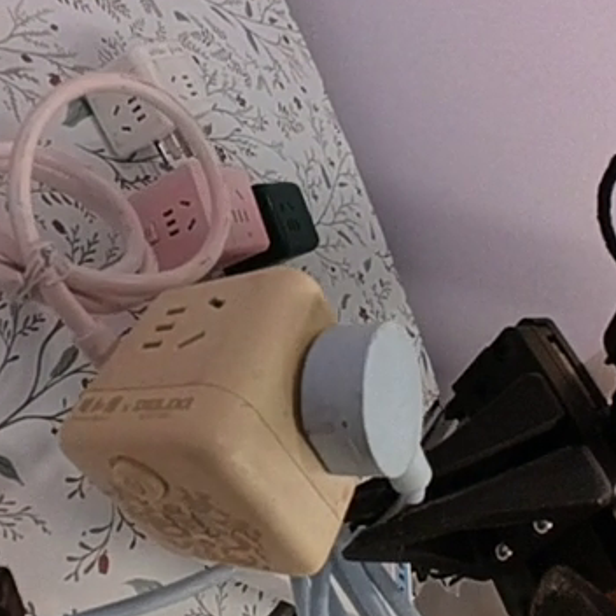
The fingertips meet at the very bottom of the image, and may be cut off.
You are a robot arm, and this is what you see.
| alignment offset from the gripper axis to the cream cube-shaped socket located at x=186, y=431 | 2 cm left / 1 cm up |
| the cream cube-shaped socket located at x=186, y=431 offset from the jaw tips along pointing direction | 3 cm |
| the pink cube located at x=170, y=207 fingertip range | 29 cm |
